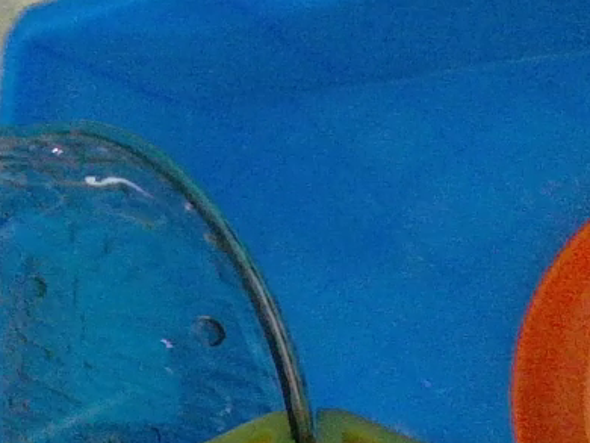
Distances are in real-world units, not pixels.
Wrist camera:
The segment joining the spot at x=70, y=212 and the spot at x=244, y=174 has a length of 5.7 inches.
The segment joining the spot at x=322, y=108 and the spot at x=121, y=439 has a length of 6.3 inches.
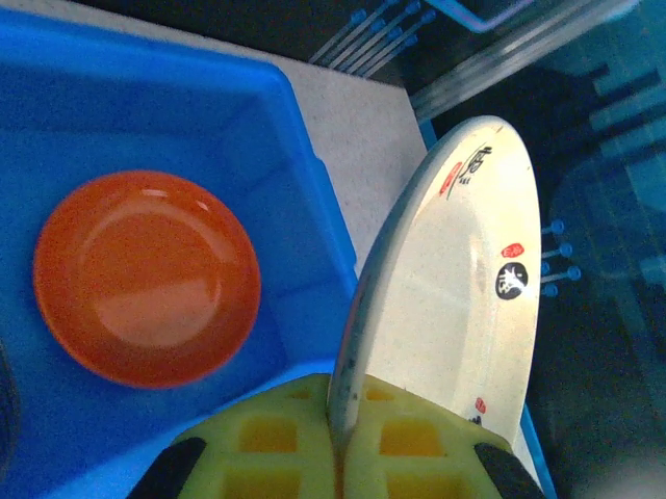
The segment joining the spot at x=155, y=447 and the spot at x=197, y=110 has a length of 9.4 inches.
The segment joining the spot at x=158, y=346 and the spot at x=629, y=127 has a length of 24.4 inches.
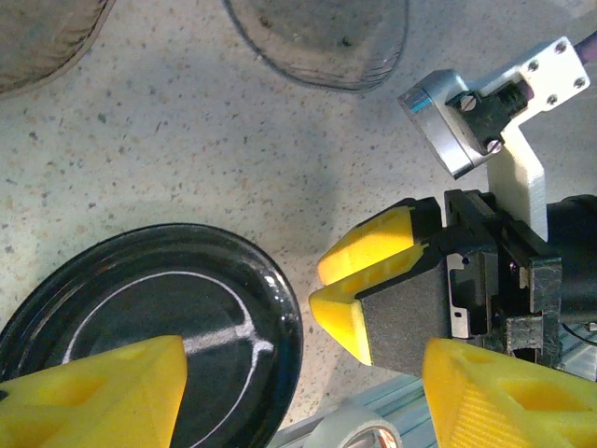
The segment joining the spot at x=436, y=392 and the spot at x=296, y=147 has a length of 6.7 inches.
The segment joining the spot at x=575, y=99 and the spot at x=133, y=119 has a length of 22.1 inches.
